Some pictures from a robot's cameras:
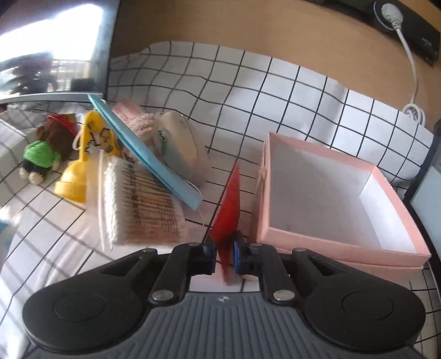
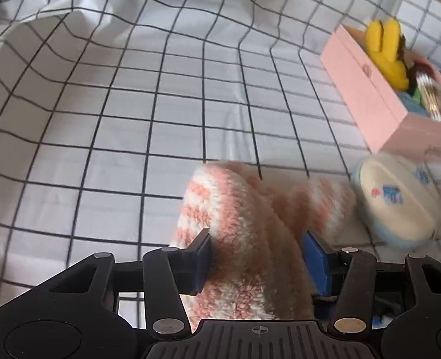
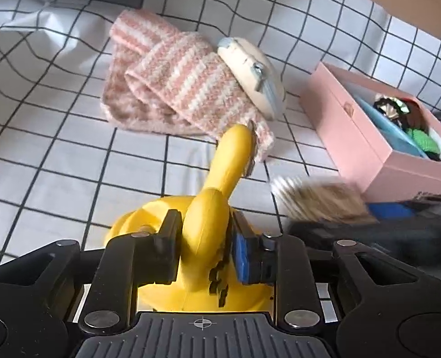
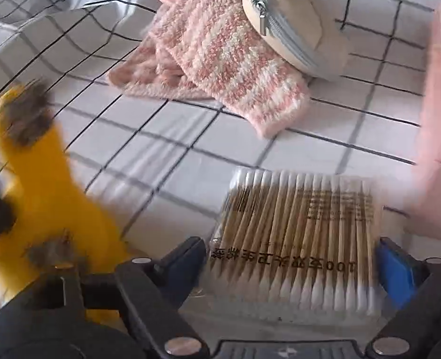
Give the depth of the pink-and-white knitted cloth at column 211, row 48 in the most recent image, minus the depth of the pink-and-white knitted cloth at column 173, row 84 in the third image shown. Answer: -2.4 inches
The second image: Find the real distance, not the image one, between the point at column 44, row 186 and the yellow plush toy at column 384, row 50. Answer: 16.2 inches
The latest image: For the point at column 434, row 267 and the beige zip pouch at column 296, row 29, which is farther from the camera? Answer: the beige zip pouch at column 296, row 29
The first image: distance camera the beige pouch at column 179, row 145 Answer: 9.1 inches
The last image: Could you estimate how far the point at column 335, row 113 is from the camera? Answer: 9.4 inches
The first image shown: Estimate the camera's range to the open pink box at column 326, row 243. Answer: 5.3 inches
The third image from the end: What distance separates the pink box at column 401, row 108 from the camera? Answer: 10.5 inches
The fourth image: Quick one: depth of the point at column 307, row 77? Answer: 10.5 inches
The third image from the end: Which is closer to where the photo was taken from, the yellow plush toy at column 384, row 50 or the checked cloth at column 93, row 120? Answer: the checked cloth
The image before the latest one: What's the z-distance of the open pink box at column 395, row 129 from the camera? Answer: 15.0 inches
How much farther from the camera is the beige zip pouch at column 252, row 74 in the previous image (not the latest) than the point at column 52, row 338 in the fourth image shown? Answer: 9.7 inches
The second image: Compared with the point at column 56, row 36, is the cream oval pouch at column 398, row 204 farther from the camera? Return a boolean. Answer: false
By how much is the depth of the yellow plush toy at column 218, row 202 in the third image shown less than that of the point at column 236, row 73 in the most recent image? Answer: 4.9 inches
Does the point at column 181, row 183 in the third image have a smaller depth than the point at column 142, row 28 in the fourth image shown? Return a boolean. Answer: true
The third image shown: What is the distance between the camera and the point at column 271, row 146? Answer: 13.0 inches
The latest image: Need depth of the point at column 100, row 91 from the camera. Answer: 11.6 inches
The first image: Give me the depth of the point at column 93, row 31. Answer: 8.3 inches
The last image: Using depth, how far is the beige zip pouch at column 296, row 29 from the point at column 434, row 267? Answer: 7.1 inches
